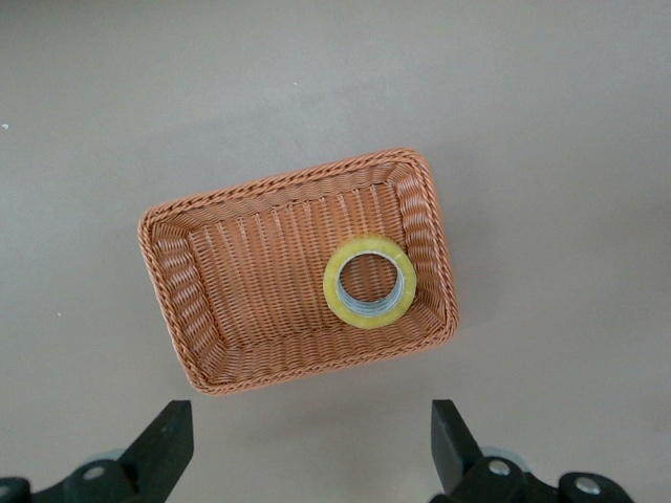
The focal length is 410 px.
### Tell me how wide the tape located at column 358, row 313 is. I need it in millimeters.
Looks like 113 millimeters.

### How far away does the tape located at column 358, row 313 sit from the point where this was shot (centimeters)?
Somewhere near 50.8 centimeters.

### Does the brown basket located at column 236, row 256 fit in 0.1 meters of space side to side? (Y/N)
N

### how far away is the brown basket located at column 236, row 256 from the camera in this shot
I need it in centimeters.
Estimated at 53.3 centimeters.

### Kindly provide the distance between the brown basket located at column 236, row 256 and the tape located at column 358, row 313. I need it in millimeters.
roughly 176 millimeters

